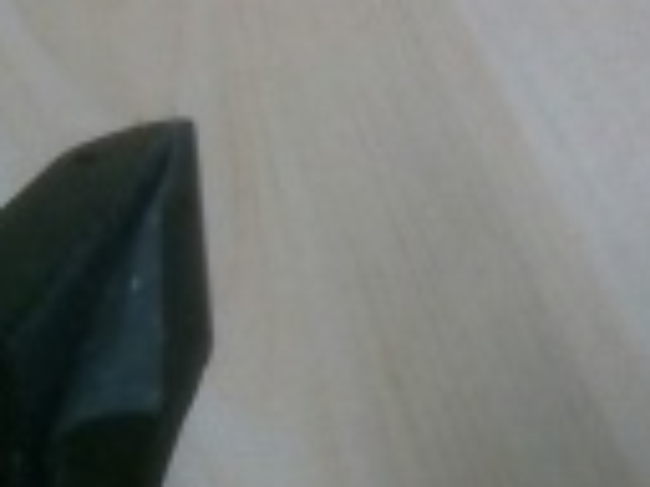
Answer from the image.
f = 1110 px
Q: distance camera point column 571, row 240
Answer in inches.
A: 5.8in.
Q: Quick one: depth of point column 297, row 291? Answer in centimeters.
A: 15.1cm.
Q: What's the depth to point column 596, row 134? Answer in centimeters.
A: 15.1cm.
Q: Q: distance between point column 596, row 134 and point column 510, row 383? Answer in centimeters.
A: 3.7cm.
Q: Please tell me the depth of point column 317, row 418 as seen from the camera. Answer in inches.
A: 5.7in.
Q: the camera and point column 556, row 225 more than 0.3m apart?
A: No.
